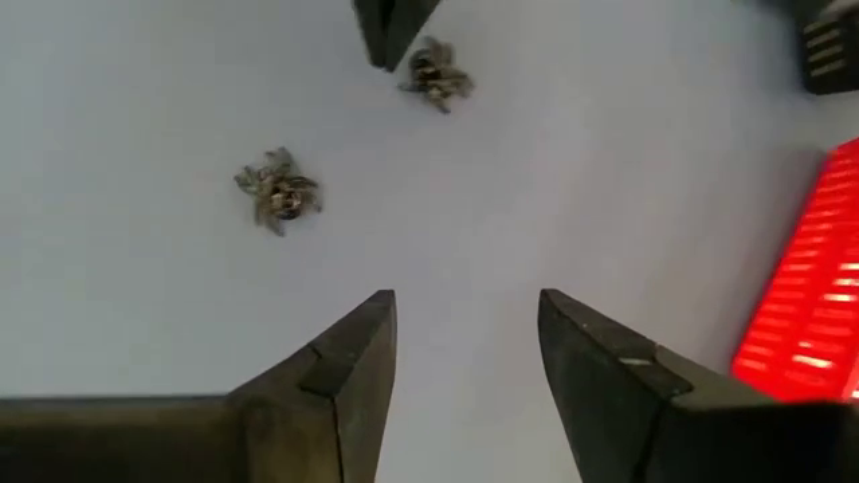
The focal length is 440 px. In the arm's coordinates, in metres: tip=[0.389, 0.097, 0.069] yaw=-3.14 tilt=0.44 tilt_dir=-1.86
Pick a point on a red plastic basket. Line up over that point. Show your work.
Red plastic basket: at (797, 354)
Where the gripper would land: (430, 295)
Offset right in the image ≈ 0.145 m
Offset up in the image ≈ -0.023 m
Image right, in the arm's axes = (cos(yaw), sin(yaw)) = (cos(-3.14), sin(-3.14)) = (-1.000, -0.002)
Image up, in the arm's axes = (-sin(yaw), cos(yaw)) = (0.002, -1.000)
Move = offset right * image right + offset up * image up = 0.145 * (-1.000, -0.002) + (-0.023) * (0.002, -1.000) = (-0.145, 0.023) m
Goal = tip + move = (0.389, 0.097) + (-0.145, 0.023) = (0.244, 0.120) m
Distance to move = sqrt((-0.145)^2 + 0.023^2) = 0.147 m
Lined up already (within 0.02 m)? 0.147 >= 0.02, so no
